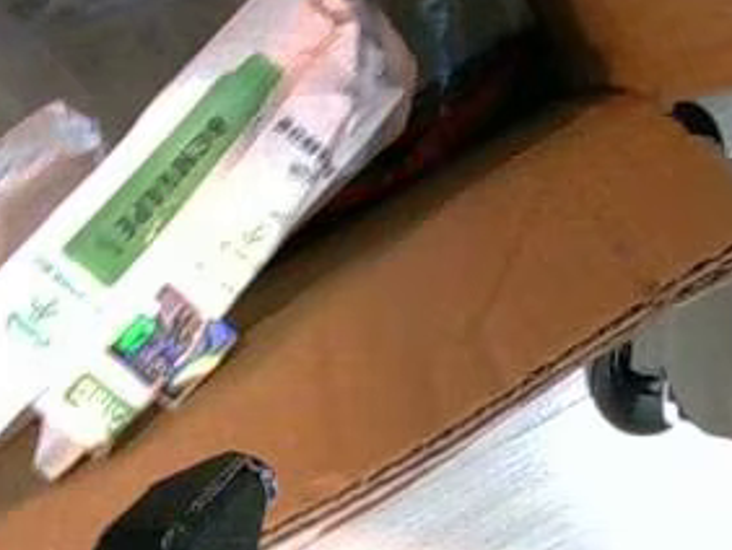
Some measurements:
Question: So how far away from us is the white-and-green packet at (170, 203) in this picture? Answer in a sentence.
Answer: The distance from the camera to the white-and-green packet at (170, 203) is 30.3 centimetres.

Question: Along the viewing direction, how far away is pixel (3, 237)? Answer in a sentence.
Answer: The camera depth at pixel (3, 237) is 30.5 centimetres.

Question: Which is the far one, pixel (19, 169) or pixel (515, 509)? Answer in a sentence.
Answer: Comparing how far pixel (19, 169) and pixel (515, 509) are from the camera, the farther is pixel (515, 509).

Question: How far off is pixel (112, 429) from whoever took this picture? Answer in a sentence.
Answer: Pixel (112, 429) has a depth from the camera of 29.6 centimetres.

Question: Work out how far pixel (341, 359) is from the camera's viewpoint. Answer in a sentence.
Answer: Along the camera's viewing axis, pixel (341, 359) is 26.5 centimetres out.

